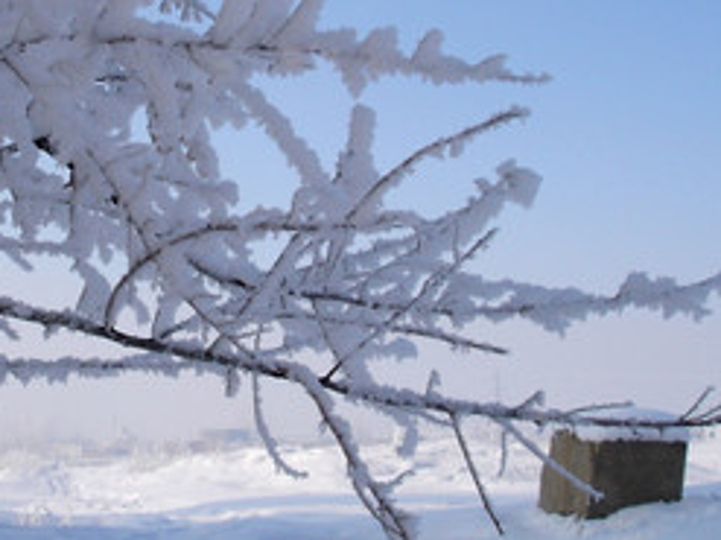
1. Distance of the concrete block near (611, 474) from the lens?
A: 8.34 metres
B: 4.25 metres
B
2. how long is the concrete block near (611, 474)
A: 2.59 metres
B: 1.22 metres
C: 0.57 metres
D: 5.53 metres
C
